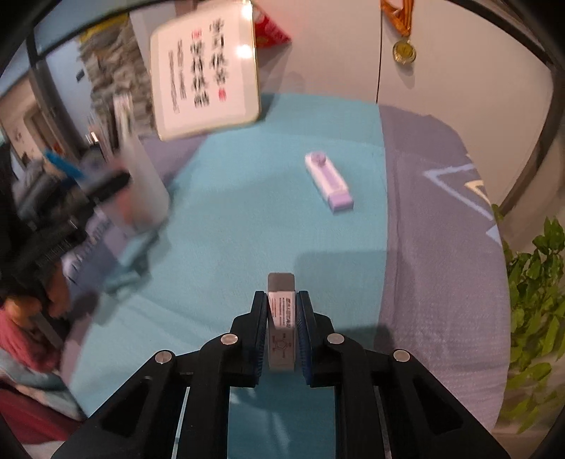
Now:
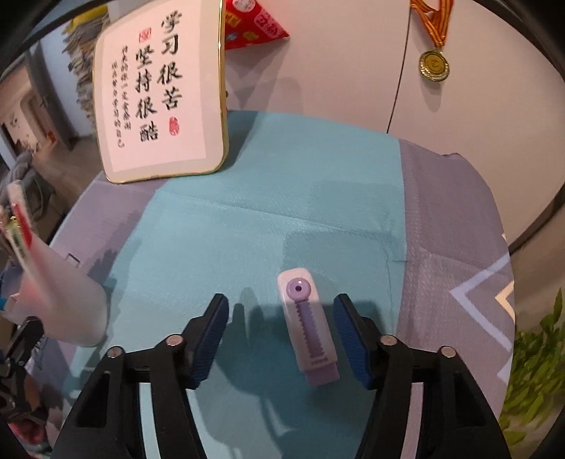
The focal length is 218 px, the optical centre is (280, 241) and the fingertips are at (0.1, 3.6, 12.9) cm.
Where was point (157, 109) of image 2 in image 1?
[209, 84]
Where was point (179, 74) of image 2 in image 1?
[226, 61]
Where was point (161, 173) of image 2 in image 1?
[210, 126]
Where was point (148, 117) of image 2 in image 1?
[201, 90]
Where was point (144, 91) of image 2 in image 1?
[198, 72]
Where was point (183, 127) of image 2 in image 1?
[229, 96]
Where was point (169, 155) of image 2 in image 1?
[217, 114]
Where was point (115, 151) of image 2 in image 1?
[169, 115]
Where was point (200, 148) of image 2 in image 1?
[241, 108]
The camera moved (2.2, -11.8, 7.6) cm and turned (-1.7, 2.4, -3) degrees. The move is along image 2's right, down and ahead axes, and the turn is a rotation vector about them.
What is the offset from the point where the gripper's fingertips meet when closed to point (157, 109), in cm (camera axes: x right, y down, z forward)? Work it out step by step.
In image 1: (209, 84)
Lens distortion: too large to triangulate
Depth by eye ≈ 17.2 cm
Right of the camera ≈ -13.1 cm
Down from the camera ≈ -14.0 cm
From the fingertips = (right, down, depth) − fingertips = (-13.1, -14.0, 17.2) − (0.1, 3.6, 12.9) = (-13.2, -17.6, 4.3) cm
Would the fingertips close on that exact spot? no
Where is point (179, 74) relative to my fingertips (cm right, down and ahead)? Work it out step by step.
In image 1: (226, 61)
Lens distortion: too large to triangulate
Depth by eye ≈ 15.2 cm
Right of the camera ≈ -10.1 cm
Down from the camera ≈ -16.6 cm
From the fingertips = (right, down, depth) − fingertips = (-10.1, -16.6, 15.2) − (0.1, 3.6, 12.9) = (-10.2, -20.2, 2.3) cm
Would the fingertips close on that exact spot? no
